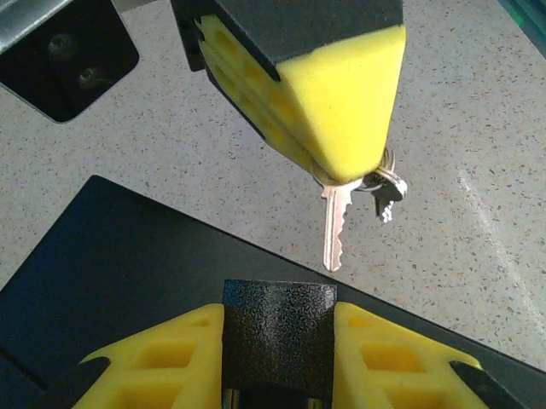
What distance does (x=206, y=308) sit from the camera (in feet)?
0.285

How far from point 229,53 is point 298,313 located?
0.250 feet

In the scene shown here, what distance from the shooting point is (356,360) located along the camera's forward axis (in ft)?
0.207

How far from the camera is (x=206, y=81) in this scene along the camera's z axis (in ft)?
1.314

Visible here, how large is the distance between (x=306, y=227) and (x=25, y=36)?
0.238 m

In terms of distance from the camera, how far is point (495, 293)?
247 millimetres

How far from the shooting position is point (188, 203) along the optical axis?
0.333 meters

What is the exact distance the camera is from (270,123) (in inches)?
4.43

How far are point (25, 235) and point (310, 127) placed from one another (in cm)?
39.4

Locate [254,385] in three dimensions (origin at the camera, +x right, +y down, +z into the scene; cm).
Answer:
(-0.4, 4.4, 8.0)

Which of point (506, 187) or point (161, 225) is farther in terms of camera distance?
point (506, 187)

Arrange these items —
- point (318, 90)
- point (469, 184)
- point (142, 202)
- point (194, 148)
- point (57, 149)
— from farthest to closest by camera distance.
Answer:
point (57, 149), point (194, 148), point (469, 184), point (142, 202), point (318, 90)

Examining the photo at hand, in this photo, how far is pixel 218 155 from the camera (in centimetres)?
35.0

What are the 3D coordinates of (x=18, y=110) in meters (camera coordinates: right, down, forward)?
(-0.350, -0.129, 0.452)

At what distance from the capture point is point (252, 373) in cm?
8.1

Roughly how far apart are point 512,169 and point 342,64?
0.909 ft

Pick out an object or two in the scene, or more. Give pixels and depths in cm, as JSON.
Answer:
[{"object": "key", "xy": [334, 225], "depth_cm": 9.0}, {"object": "padlock", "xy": [279, 336], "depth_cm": 8.4}]

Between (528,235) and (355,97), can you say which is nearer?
(355,97)
